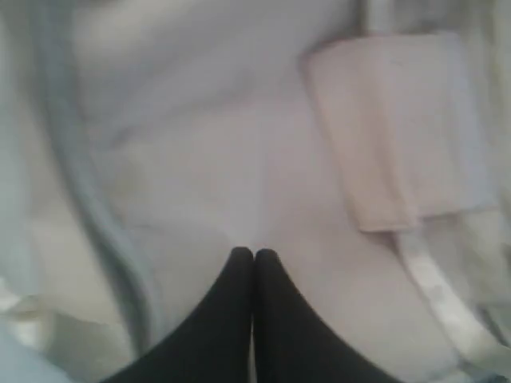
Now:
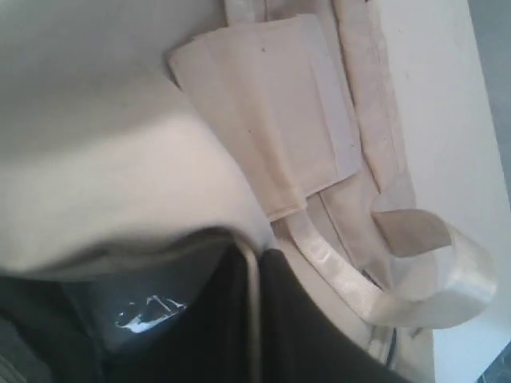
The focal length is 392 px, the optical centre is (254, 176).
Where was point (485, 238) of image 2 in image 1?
out of view
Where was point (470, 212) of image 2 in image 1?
out of view
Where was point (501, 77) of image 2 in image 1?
out of view
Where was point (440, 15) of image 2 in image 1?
out of view
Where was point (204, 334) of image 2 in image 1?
on the gripper
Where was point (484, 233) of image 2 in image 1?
out of view
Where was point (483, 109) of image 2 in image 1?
out of view
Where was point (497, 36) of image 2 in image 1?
out of view
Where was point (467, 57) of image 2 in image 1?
out of view
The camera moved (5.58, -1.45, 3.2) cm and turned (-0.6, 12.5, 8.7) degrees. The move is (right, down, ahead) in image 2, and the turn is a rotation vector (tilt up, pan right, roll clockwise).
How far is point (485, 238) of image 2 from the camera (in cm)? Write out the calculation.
Match in image 1: out of view, so can't triangulate
Depth by eye ~ 52.8 cm
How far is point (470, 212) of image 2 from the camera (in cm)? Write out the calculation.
Match in image 1: out of view, so can't triangulate
Depth by eye ~ 50.7 cm
